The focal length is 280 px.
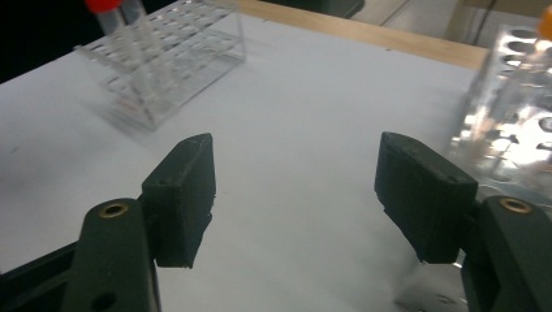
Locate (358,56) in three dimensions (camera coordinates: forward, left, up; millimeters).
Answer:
(360, -106, 127)

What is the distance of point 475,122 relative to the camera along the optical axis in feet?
0.557

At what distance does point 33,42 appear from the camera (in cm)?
48.8

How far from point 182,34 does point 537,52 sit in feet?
0.914

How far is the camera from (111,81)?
0.901 ft

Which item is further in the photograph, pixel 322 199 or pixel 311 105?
pixel 311 105

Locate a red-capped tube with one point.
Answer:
[103,5]

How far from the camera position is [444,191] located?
0.231 ft

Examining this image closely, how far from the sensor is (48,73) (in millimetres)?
384

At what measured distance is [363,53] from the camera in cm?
36.3

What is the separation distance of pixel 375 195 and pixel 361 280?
68 mm

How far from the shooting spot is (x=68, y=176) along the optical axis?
0.852ft

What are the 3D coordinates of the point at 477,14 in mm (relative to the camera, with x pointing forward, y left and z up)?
(1234, -886, 620)

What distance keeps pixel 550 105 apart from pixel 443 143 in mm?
86

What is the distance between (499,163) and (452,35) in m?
1.540

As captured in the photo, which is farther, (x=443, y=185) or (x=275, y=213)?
(x=275, y=213)

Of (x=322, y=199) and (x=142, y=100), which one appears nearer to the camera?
(x=322, y=199)

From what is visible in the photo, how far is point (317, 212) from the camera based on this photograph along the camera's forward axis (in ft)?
0.716

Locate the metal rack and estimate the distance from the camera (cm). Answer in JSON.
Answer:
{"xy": [505, 122], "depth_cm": 16.6}
